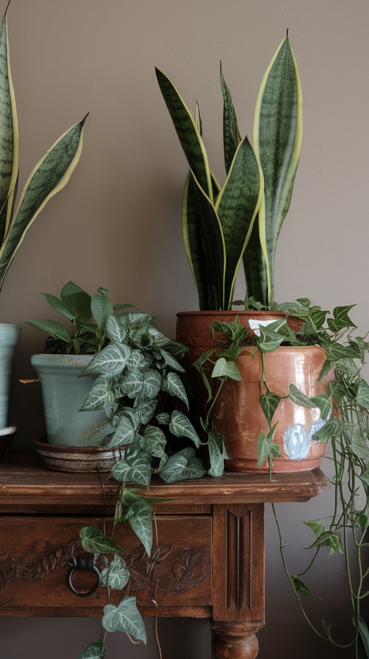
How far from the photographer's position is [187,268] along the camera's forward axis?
98 centimetres

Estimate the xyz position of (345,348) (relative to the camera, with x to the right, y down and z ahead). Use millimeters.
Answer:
(208, 24, 704)

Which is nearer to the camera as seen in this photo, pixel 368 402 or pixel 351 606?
pixel 368 402

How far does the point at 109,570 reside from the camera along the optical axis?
2.09 ft

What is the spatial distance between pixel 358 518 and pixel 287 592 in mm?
253

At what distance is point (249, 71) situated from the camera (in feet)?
3.21

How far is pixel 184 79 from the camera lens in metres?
0.98

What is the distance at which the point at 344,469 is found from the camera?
3.12ft

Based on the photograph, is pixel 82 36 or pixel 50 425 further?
pixel 82 36

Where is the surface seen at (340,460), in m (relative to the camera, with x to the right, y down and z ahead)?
(0.27, 0.22, 0.94)

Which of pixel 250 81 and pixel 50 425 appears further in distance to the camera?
pixel 250 81

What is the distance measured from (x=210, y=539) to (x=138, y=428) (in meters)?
0.16

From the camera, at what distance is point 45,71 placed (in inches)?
38.7

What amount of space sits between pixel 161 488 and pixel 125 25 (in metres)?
0.83

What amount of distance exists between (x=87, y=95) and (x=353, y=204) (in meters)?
0.53

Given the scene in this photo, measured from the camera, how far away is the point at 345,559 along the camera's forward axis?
3.02 feet

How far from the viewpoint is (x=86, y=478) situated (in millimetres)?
689

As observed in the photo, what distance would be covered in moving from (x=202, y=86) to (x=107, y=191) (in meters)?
0.27

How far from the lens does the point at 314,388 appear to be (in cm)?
70

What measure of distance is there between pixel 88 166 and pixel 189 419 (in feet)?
1.65

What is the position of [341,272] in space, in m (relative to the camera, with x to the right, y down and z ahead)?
(0.29, -0.10, 0.98)
